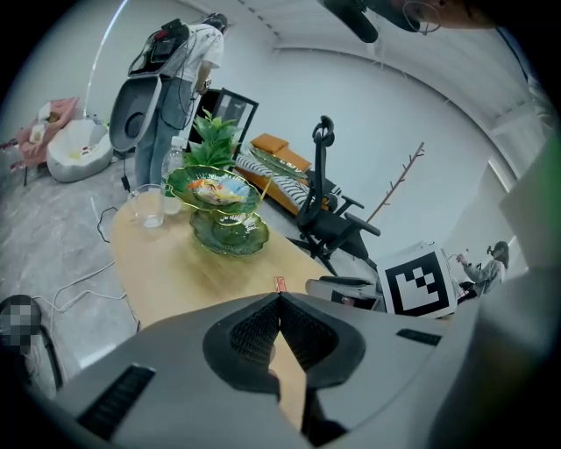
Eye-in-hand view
which nearer the surface at (295,299) or the surface at (316,113) = the surface at (295,299)
the surface at (252,295) depth from viewpoint = 1.0 feet
the surface at (236,168) distance from lens = 6.2 feet
spatial distance the surface at (236,168) to the surface at (286,230) = 4.0 feet
the surface at (223,160) range from camera = 1.2 feet
depth of the surface at (286,230) = 5.0 feet
depth of the surface at (394,208) = 4.6 feet
